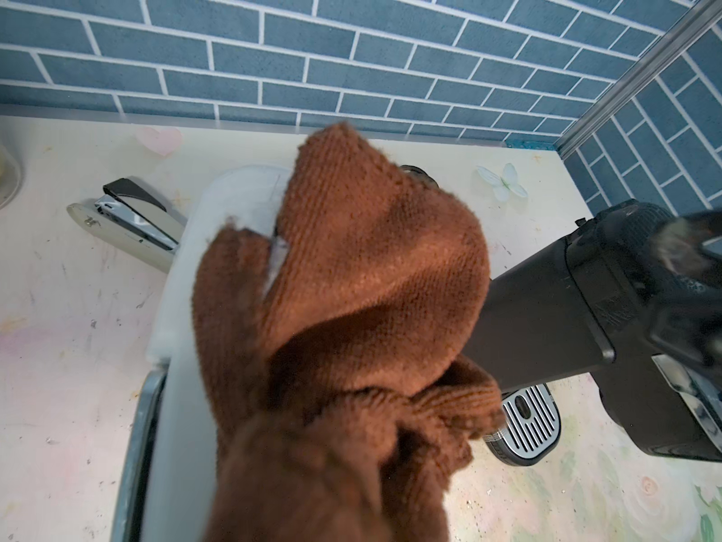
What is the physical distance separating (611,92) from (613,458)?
2.144 ft

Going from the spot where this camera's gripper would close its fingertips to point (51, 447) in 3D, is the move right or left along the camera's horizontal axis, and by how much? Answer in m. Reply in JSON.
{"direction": "left", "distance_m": 0.266}

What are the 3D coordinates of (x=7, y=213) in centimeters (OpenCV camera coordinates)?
(-36.6, -5.6, 31.4)

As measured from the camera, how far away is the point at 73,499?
23.9 cm

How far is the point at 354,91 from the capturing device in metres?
0.494

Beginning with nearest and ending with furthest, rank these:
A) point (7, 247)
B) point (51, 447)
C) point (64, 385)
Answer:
point (51, 447), point (64, 385), point (7, 247)

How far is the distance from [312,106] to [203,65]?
6.19 inches

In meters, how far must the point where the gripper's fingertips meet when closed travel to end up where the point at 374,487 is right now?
0.038

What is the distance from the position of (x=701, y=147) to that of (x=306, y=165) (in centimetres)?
79.4

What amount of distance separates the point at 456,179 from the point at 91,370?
0.570 m

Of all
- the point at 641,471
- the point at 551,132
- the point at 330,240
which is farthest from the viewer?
the point at 551,132

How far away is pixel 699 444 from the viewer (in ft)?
0.643

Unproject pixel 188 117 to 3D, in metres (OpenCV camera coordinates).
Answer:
(-0.245, -0.203, 0.441)

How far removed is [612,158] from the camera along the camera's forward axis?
668mm

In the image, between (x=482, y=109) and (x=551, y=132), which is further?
(x=551, y=132)

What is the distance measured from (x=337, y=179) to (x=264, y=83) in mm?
447

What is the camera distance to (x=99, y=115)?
394 millimetres

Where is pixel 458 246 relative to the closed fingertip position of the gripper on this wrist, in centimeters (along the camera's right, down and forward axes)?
(2.6, -6.2, -1.2)

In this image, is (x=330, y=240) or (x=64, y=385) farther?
(x=64, y=385)

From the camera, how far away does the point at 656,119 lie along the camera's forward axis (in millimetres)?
602

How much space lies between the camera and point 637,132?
62.9cm

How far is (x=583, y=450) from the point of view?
412mm

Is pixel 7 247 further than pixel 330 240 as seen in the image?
Yes

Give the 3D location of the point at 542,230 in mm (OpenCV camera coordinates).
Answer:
(346, -71, 585)

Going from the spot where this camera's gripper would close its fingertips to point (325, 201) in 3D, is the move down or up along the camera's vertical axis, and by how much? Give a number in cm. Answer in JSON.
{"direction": "up", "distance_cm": 7.1}

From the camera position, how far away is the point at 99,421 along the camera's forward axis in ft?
0.875

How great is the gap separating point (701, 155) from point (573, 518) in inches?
24.07
